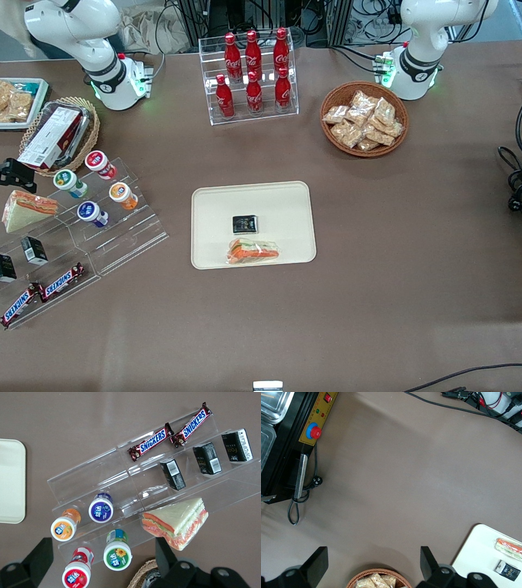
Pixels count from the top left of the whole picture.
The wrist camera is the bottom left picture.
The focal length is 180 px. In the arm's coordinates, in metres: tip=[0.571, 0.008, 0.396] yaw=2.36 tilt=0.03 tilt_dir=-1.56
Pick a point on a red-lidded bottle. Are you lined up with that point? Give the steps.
Red-lidded bottle: at (76, 572)
Spot straight below the gripper: (117, 481)
Error right in the image ≈ -0.077 m
Error up in the image ≈ -0.151 m
Image right, in the arm's axes = (cos(yaw), sin(yaw)) = (cos(2.36), sin(2.36)) = (-0.710, 0.704)
Image up, in the arm's axes = (-sin(yaw), cos(yaw)) = (-0.704, -0.710)
Move = error right · image right + error up · image up = -0.077 · (-0.710, 0.704) + (-0.151) · (-0.704, -0.710) = (0.161, 0.053) m
Goal = tip + move = (0.571, 0.008) + (0.161, 0.053) = (0.732, 0.061) m
Distance to move = √(0.161² + 0.053²) = 0.169 m
Lined up (within 0.02 m)? 0.169 ≥ 0.02, so no
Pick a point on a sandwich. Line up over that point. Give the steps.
Sandwich: at (176, 521)
Spot straight below the gripper: (117, 481)
Error right in the image ≈ 0.115 m
Error up in the image ≈ -0.048 m
Image right, in the arm's axes = (cos(yaw), sin(yaw)) = (cos(2.36), sin(2.36)) = (-0.710, 0.704)
Image up, in the arm's axes = (-sin(yaw), cos(yaw)) = (-0.704, -0.710)
Move = error right · image right + error up · image up = 0.115 · (-0.710, 0.704) + (-0.048) · (-0.704, -0.710) = (-0.048, 0.115) m
Goal = tip + move = (0.571, 0.008) + (-0.048, 0.115) = (0.523, 0.123) m
Distance to move = √((-0.048)² + 0.115²) = 0.125 m
Already lined up (within 0.02 m)? 0.125 ≥ 0.02, so no
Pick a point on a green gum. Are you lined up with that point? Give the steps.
Green gum: at (116, 557)
Spot straight below the gripper: (117, 481)
Error right in the image ≈ 0.003 m
Error up in the image ≈ -0.121 m
Image right, in the arm's axes = (cos(yaw), sin(yaw)) = (cos(2.36), sin(2.36)) = (-0.710, 0.704)
Image up, in the arm's axes = (-sin(yaw), cos(yaw)) = (-0.704, -0.710)
Move = error right · image right + error up · image up = 0.003 · (-0.710, 0.704) + (-0.121) · (-0.704, -0.710) = (0.083, 0.088) m
Goal = tip + move = (0.571, 0.008) + (0.083, 0.088) = (0.654, 0.096) m
Distance to move = √(0.083² + 0.088²) = 0.121 m
Lined up (within 0.02 m)? 0.121 ≥ 0.02, so no
